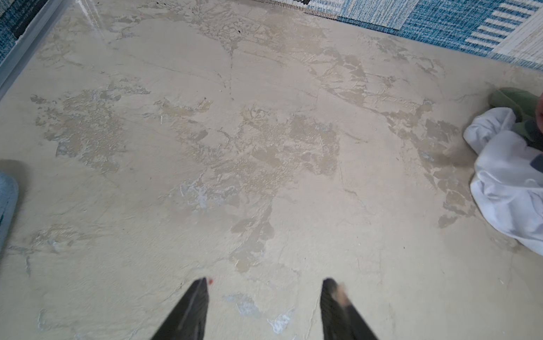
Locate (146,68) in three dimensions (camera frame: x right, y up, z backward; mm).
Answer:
(-178, 135, -323)

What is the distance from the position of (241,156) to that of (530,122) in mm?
454

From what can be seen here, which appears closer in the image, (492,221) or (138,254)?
(138,254)

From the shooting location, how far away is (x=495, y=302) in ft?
0.974

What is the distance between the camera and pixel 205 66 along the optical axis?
0.343 meters

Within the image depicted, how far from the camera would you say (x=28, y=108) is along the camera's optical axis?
0.893ft

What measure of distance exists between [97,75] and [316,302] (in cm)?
37.8

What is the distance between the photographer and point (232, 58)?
358 millimetres

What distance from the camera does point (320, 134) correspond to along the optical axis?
337 millimetres

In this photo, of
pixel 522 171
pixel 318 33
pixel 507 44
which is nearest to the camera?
pixel 522 171

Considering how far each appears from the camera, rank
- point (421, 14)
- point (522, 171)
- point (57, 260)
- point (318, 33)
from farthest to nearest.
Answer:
point (421, 14) > point (318, 33) > point (522, 171) > point (57, 260)

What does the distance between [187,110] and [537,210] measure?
45.3 cm

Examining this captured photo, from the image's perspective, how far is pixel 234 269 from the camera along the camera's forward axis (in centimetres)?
25.4

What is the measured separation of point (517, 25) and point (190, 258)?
2.266 ft

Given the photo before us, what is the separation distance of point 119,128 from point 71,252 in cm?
13.6

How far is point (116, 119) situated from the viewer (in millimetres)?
288

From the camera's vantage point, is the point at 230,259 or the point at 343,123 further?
the point at 343,123

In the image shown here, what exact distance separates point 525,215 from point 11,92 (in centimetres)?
65.3

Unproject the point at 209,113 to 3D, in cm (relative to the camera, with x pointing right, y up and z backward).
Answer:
(-8.5, 7.3, -31.6)

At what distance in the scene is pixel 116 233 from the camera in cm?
24.4

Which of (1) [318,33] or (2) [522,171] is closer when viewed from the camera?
(2) [522,171]

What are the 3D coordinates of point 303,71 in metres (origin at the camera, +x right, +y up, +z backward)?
(0.050, 0.148, -0.375)

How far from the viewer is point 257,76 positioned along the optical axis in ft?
1.164
